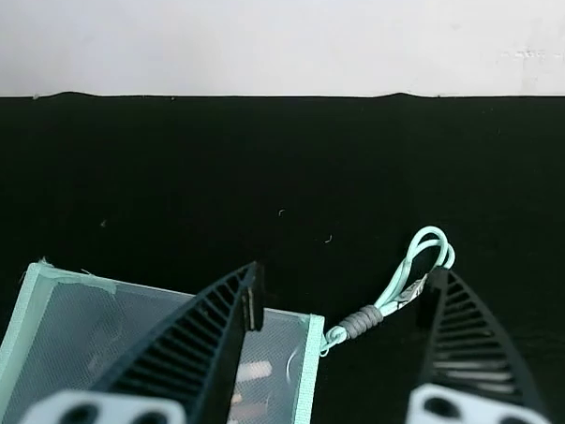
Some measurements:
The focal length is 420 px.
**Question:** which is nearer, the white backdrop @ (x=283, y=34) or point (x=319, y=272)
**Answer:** point (x=319, y=272)

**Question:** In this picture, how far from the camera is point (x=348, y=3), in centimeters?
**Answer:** 42.1

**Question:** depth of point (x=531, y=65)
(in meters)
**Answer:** 0.482

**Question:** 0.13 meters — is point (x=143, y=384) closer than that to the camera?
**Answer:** Yes

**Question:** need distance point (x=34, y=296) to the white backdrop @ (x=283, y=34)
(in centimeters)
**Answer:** 33.7

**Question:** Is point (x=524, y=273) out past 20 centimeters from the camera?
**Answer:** Yes

